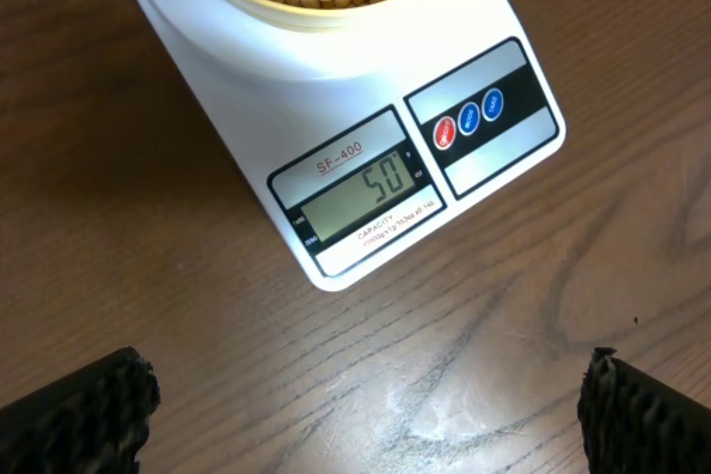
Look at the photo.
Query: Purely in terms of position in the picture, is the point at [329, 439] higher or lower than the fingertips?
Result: Lower.
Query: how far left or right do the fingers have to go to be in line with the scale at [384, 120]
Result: 0.5 cm right.
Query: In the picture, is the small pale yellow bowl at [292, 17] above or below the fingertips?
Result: Above.
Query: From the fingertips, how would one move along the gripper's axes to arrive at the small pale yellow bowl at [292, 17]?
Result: 2.7 cm left, 6.6 cm up, 10.1 cm forward.
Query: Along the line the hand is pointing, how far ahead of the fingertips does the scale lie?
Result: 13.7 cm.
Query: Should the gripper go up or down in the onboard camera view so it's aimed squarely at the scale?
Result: Up.
